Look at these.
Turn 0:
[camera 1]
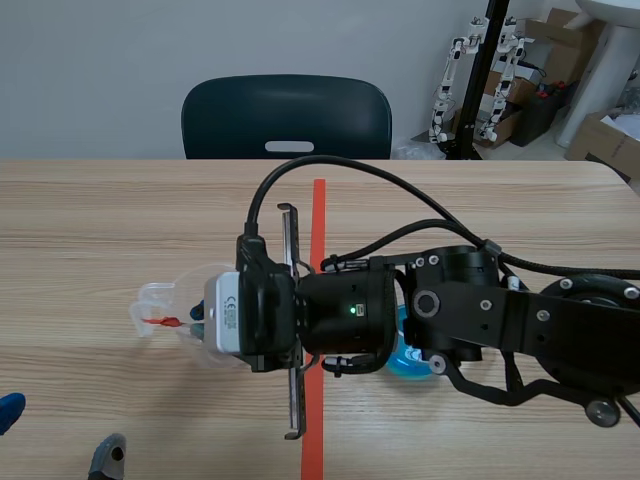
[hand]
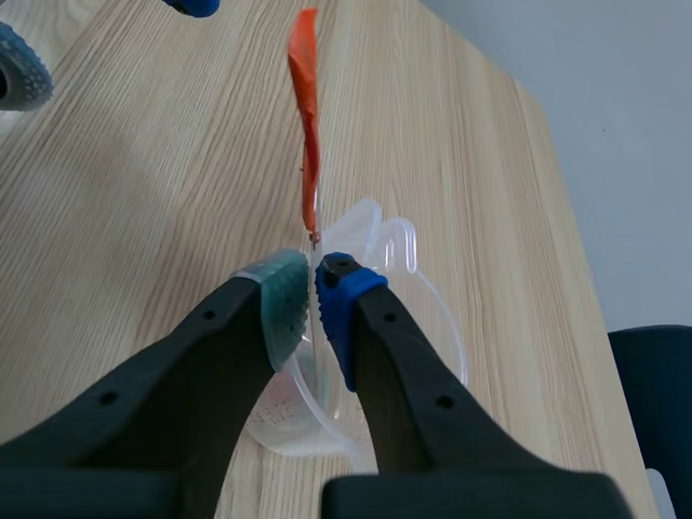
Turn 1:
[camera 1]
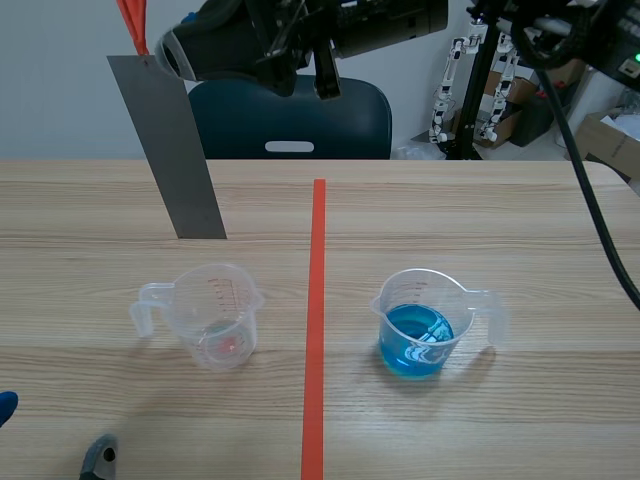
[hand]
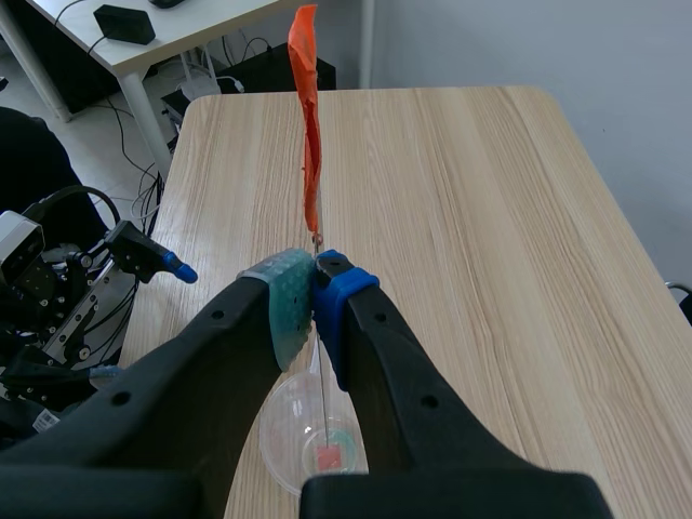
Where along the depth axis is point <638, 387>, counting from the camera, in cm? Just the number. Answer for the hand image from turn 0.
54.0

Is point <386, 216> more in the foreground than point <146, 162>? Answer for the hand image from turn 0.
no

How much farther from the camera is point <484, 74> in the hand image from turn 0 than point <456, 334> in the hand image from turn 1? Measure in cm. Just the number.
16.6

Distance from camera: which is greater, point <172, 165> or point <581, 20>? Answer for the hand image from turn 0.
point <581, 20>

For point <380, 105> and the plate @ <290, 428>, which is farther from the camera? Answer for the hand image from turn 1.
point <380, 105>

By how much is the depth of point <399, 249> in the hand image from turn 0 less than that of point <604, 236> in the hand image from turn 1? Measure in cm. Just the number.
32.3

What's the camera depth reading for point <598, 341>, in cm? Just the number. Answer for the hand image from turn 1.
44.1

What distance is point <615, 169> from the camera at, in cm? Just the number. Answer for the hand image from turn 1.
89.6

